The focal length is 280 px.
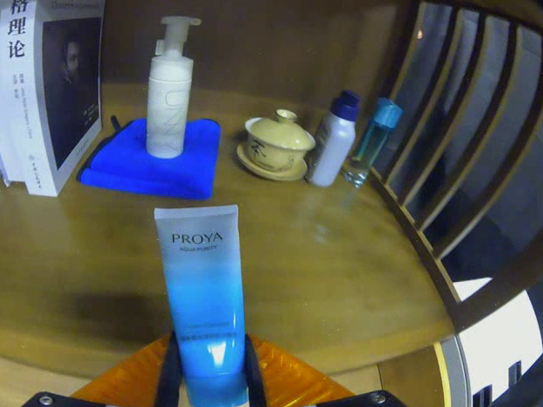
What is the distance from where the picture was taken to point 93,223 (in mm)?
209

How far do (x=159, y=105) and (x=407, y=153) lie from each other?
308mm

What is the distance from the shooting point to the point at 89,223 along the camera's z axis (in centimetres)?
20.7

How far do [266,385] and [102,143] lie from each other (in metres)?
0.308

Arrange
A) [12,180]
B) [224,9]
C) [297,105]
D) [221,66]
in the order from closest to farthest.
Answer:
[12,180]
[224,9]
[221,66]
[297,105]

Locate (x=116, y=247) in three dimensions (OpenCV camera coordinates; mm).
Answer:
(-121, 40, 199)

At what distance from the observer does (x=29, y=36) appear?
0.349 feet

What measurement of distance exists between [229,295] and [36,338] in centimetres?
14.3

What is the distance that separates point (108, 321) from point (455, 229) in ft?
1.091

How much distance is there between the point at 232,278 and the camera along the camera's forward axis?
0.378ft

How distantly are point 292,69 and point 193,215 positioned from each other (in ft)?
1.047

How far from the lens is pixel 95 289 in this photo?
0.540ft

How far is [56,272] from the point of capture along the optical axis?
0.161m

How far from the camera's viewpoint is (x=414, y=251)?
30.7 centimetres

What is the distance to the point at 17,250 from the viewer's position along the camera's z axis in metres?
0.159

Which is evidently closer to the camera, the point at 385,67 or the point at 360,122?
the point at 385,67

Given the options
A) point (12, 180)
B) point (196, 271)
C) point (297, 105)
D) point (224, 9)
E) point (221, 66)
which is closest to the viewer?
point (196, 271)

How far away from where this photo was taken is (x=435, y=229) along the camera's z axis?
11.66 inches

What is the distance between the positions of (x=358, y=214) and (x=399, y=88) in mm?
223

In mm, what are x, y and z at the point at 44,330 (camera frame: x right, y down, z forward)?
(-145, 97, 125)

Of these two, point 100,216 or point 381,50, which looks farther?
point 381,50

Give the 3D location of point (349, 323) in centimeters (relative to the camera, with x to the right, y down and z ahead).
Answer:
(6.9, 10.9, 20.8)

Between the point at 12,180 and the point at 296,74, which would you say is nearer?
the point at 12,180
